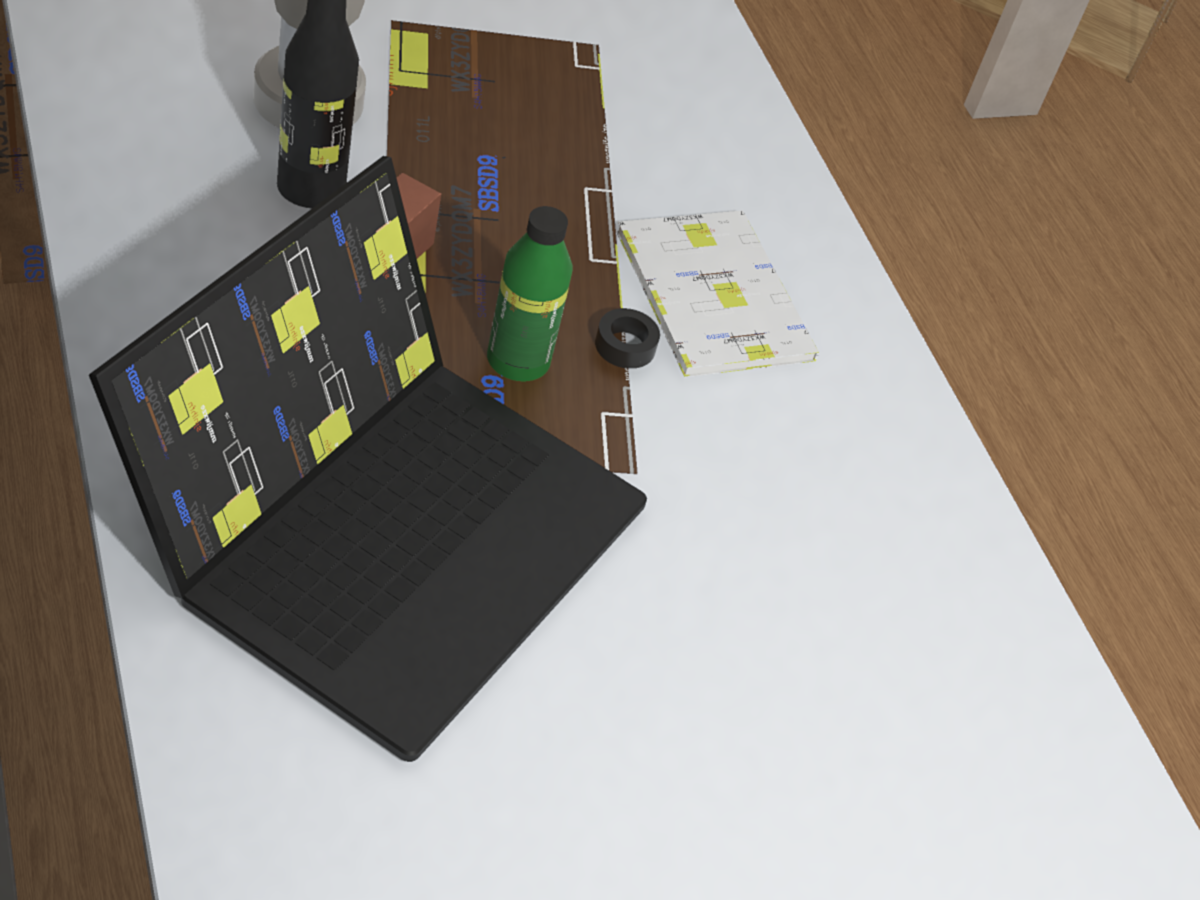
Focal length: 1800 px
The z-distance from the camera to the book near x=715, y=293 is one hundred fifty-six centimetres.
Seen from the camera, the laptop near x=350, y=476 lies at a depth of one hundred thirty-five centimetres.
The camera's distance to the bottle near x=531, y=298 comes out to one hundred thirty-nine centimetres.
